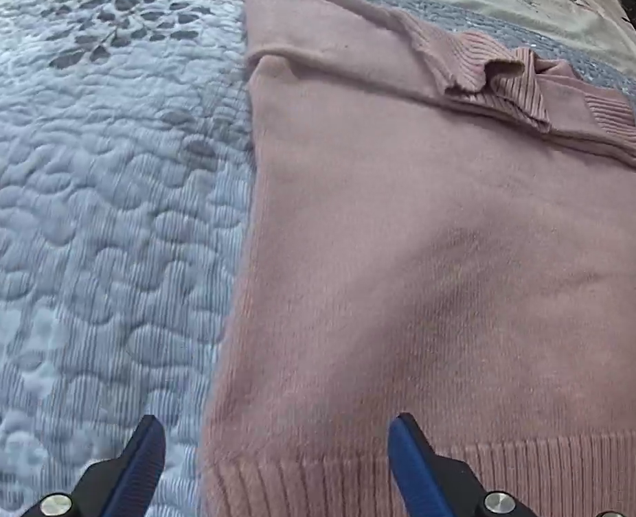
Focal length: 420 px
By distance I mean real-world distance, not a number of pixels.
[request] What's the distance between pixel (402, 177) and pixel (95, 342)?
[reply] 20.3 cm
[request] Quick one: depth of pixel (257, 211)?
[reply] 22.1 cm
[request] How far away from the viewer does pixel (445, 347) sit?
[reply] 20.5 cm
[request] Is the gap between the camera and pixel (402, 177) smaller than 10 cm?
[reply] no
